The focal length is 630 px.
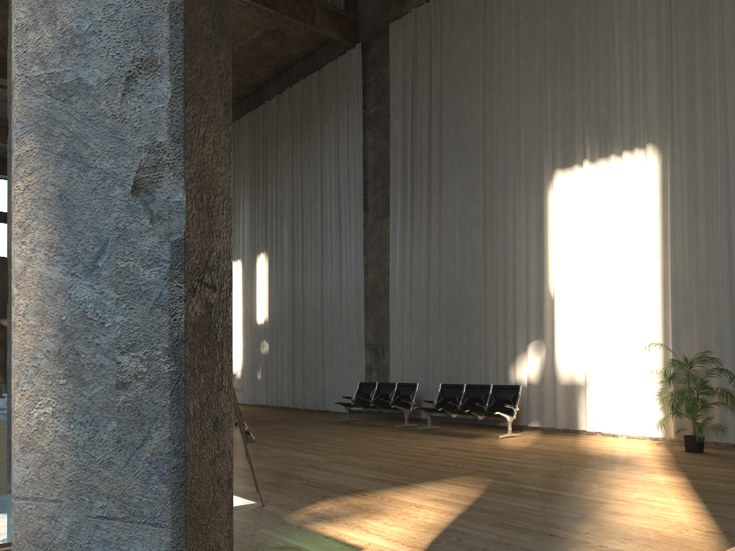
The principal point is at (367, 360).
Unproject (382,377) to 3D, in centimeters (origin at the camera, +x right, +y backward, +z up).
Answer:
(35, -1426, -37)

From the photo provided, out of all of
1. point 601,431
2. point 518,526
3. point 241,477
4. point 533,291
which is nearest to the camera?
point 518,526

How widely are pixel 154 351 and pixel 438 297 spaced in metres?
11.7

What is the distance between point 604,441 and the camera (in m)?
9.45

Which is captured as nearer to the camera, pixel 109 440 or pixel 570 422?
pixel 109 440

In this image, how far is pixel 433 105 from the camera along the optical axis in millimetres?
12891

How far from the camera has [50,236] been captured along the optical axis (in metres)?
1.13

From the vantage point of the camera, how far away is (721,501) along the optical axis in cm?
523

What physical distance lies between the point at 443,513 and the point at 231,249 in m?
3.83

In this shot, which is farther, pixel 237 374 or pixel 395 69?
pixel 237 374

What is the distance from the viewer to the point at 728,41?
28.3ft

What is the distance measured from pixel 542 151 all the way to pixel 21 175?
10.8 metres

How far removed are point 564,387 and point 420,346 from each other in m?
3.50

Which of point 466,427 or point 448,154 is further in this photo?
point 448,154

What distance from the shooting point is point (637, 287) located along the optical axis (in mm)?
9533

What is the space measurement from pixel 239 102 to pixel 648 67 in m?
13.4

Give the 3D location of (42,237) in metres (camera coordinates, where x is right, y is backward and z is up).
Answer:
(-0.58, -1.13, 0.22)

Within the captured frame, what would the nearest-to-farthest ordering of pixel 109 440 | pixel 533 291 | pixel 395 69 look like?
pixel 109 440
pixel 533 291
pixel 395 69

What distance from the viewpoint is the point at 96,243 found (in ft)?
3.68

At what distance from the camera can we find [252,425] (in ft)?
41.2

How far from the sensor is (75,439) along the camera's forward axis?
1.12 meters

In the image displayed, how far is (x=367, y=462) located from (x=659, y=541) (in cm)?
393

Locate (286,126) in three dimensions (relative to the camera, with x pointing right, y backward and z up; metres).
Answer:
(-2.21, -17.09, 6.34)
